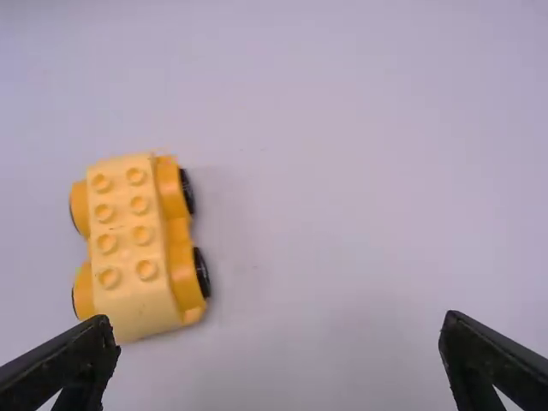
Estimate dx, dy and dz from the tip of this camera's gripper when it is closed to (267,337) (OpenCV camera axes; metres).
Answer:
(-0.005, 0.033, 0.082)

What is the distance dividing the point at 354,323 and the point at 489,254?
0.310ft

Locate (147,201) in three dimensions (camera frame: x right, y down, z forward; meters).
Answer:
(-0.062, -0.004, 0.163)

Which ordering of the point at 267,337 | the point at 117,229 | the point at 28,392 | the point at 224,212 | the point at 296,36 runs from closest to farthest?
the point at 28,392 < the point at 117,229 < the point at 267,337 < the point at 224,212 < the point at 296,36

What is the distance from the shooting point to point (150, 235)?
0.509 feet

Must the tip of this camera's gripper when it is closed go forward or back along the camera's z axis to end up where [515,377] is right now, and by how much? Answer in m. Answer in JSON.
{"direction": "back", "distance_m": 0.029}

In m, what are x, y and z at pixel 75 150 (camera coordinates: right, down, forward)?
(-0.130, -0.039, 0.217)

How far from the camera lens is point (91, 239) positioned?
15.4 cm

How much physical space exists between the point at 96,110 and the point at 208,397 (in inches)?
7.73

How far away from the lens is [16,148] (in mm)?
216

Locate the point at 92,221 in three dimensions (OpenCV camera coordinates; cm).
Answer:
(-8.6, 0.6, 15.8)

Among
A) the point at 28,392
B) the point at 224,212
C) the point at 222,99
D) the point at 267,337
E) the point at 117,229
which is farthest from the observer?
the point at 222,99

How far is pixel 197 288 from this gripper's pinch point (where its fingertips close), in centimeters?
7.7

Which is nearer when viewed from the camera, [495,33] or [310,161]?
[310,161]

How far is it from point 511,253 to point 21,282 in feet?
0.931

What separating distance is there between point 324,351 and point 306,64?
20.0 cm

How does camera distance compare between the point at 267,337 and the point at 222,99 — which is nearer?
the point at 267,337

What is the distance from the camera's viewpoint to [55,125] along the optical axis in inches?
8.80

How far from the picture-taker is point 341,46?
0.264 meters

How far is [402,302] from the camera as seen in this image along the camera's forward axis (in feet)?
0.614

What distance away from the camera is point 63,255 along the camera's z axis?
19.0 cm

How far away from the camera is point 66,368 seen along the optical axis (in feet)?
0.245

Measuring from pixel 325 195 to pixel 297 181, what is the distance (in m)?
0.020

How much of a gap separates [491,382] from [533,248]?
0.171 meters

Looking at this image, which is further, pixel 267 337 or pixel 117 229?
pixel 267 337

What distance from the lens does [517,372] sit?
0.065 meters

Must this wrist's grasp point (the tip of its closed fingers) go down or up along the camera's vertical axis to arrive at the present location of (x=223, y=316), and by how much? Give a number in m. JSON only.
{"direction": "down", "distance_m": 0.023}
